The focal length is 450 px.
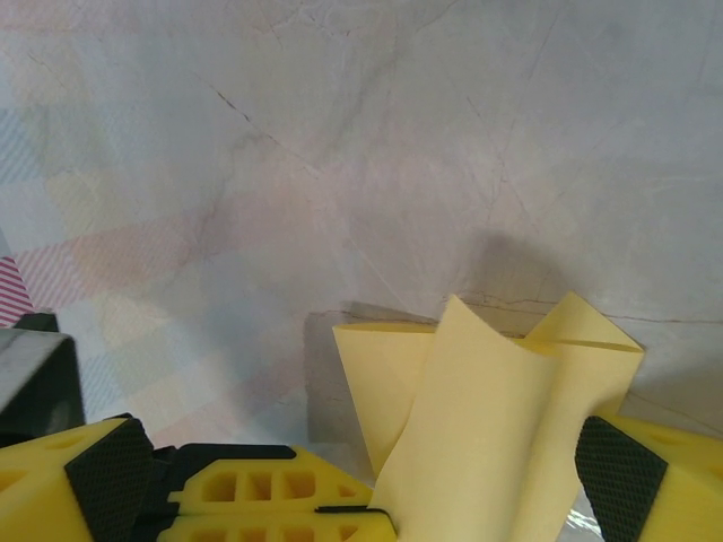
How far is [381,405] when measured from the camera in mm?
128

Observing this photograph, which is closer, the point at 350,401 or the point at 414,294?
the point at 414,294

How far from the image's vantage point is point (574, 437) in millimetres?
93

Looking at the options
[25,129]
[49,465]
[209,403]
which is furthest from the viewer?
[25,129]

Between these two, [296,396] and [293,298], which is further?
[296,396]

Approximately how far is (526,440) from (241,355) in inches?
5.16

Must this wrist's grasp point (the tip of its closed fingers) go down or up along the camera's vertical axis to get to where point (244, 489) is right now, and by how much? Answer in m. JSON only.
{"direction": "down", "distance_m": 0.031}

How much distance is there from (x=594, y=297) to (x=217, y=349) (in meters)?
0.17

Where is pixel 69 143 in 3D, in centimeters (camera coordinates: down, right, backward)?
(-7.4, -16.5, -25.3)

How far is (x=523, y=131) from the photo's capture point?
0.08 metres

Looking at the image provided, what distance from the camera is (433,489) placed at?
0.11m

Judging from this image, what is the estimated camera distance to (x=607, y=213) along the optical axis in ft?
0.25

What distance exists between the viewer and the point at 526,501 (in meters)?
0.10

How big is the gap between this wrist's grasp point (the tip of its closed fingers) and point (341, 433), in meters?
0.07

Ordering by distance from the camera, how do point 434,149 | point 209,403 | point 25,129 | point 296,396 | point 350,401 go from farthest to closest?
point 25,129 > point 209,403 > point 296,396 > point 350,401 > point 434,149

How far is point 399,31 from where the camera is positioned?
92mm

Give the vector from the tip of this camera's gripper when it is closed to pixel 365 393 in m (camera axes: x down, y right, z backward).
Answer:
(0.001, 0.001, -0.039)

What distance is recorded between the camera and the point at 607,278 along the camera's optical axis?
0.264ft

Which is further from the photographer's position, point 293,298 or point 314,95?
point 293,298

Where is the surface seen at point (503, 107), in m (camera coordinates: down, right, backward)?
(-0.031, 0.028, -0.083)

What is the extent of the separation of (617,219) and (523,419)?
0.04m

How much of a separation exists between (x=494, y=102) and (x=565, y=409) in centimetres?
6.4

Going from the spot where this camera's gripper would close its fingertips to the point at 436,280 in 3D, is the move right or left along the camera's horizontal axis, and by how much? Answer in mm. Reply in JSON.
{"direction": "right", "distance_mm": 18}

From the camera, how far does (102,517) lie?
0.08m

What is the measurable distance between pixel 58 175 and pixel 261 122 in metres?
0.23

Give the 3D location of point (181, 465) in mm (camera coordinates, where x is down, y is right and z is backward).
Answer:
(61, -55, -139)
